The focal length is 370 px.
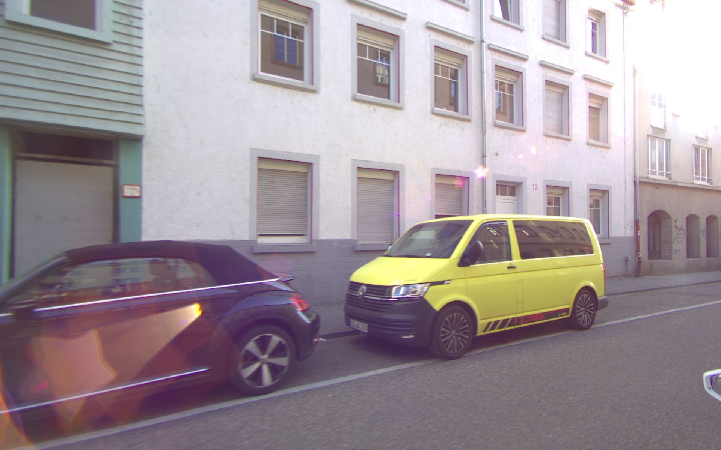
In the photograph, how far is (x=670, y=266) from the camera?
585 inches

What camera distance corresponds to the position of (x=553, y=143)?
11.5 m

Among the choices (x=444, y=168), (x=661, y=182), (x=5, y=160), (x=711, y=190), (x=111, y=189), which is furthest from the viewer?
(x=711, y=190)

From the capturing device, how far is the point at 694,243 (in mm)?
15905

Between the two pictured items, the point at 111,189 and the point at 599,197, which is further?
the point at 599,197

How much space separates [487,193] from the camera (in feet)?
33.3

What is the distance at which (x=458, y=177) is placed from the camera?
986 cm

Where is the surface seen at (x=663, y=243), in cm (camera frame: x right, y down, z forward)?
(1216, 62, 1496)

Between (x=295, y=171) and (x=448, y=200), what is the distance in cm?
418

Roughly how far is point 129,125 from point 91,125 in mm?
489

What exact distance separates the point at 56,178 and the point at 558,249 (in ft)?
26.3

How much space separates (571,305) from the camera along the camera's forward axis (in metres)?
6.10

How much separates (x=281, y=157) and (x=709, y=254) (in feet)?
63.7

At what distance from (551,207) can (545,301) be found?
7.61m

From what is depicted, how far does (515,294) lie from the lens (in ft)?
17.6

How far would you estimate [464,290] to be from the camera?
4.86 meters

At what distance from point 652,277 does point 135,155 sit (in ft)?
50.6

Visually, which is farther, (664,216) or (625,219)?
(664,216)

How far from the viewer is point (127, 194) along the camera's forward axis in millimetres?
5941

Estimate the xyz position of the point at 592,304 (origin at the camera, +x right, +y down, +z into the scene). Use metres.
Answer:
(3.93, 1.27, 6.34)

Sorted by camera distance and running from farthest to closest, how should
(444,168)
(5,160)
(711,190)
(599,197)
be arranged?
1. (711,190)
2. (599,197)
3. (444,168)
4. (5,160)

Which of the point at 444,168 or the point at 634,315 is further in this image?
the point at 444,168

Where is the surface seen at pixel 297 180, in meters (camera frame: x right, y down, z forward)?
(-1.37, -0.94, 7.67)
